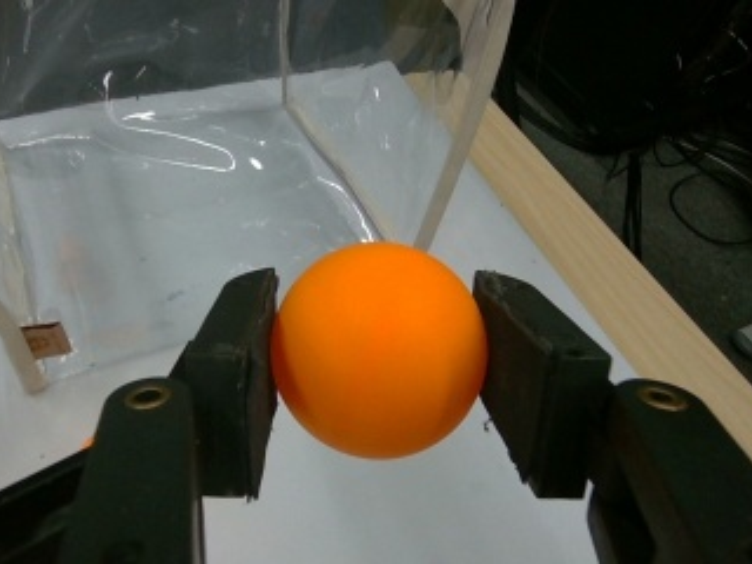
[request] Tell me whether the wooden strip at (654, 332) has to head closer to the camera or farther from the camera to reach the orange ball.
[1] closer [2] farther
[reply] [1]
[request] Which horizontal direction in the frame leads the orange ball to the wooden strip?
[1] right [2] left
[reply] [1]
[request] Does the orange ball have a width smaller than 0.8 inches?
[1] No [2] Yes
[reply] [1]
